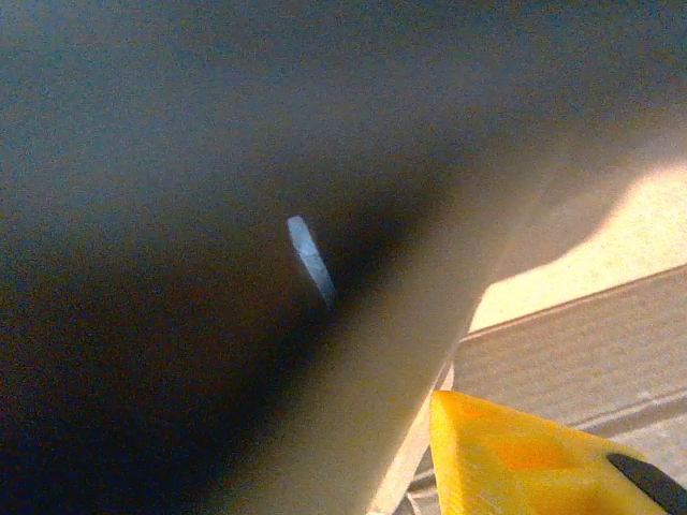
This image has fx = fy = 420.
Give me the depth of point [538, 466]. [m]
approx. 0.072m
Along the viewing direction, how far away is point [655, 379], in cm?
approx. 13.4cm
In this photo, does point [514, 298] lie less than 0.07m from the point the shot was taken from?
no
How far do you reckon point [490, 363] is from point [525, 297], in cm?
approx. 2.5cm
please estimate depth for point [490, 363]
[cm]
approx. 14.0cm
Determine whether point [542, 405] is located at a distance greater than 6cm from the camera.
yes
